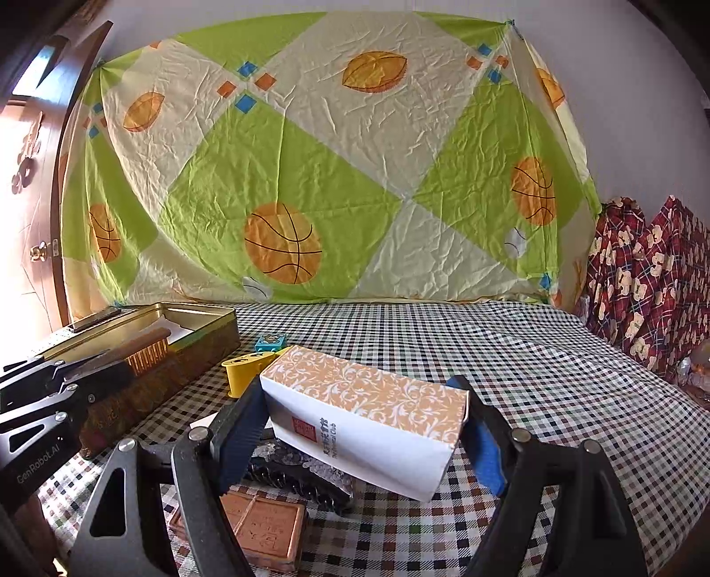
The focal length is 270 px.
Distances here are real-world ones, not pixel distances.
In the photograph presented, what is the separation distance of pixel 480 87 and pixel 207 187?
0.636 m

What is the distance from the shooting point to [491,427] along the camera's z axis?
0.074 metres

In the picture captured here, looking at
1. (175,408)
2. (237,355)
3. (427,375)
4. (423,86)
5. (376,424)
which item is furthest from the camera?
(423,86)

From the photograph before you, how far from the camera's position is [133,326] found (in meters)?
0.341

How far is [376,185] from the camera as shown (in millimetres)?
480

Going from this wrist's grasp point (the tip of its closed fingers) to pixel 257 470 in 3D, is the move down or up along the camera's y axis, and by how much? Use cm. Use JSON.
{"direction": "down", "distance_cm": 6.4}

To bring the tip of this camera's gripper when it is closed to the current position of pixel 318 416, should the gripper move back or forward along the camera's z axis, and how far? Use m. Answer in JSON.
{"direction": "back", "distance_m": 0.038}

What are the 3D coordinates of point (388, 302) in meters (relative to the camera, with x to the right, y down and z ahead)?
(0.062, -0.007, 0.554)

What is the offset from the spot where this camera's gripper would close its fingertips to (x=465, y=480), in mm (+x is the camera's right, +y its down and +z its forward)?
(72, 82, 18)

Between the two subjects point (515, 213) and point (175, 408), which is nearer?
point (175, 408)

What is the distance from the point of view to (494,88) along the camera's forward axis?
419mm

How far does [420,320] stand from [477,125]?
1.423 ft

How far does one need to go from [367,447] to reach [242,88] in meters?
0.649

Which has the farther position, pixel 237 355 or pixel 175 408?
pixel 237 355

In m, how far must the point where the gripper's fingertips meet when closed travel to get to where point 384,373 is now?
0.032

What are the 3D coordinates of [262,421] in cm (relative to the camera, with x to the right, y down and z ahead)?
(-3.8, 4.7, 9.8)

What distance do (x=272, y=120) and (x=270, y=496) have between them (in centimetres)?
58.2

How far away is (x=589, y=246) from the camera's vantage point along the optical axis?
1.761 ft

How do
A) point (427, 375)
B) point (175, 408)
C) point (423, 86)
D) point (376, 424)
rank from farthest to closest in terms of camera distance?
point (423, 86), point (427, 375), point (175, 408), point (376, 424)

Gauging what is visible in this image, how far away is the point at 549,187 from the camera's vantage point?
47.2cm

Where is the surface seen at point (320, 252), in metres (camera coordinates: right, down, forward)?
(-0.072, -0.100, 0.509)

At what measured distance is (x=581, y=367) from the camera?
10.57 inches

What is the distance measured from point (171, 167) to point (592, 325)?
107.0 centimetres

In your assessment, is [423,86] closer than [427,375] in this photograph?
No

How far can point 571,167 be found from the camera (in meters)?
0.476

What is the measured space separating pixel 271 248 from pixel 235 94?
363 mm

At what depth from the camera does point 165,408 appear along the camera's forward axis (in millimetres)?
203
